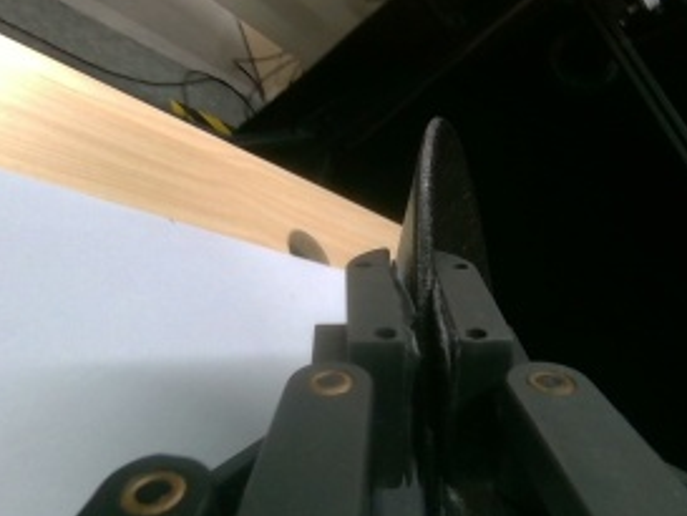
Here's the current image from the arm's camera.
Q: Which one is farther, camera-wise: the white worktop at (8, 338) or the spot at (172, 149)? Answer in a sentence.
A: The spot at (172, 149) is farther.
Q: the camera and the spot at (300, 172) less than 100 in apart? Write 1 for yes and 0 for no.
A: 1
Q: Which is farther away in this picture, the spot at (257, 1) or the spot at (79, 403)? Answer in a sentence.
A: It would be the spot at (257, 1).
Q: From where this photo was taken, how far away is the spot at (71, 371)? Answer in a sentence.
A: It's 7.8 in away.
